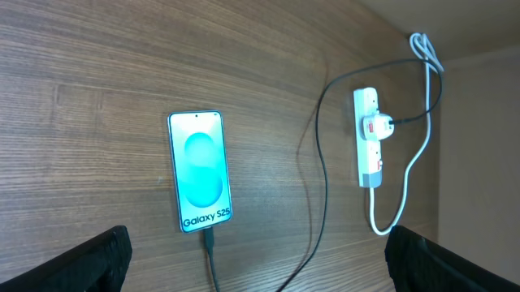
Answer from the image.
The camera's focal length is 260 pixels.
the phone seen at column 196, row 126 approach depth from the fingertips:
23.4 cm
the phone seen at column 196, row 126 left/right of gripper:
left
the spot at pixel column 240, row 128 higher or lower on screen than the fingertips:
higher
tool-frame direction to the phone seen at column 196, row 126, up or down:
down
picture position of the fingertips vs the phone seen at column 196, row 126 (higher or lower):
lower
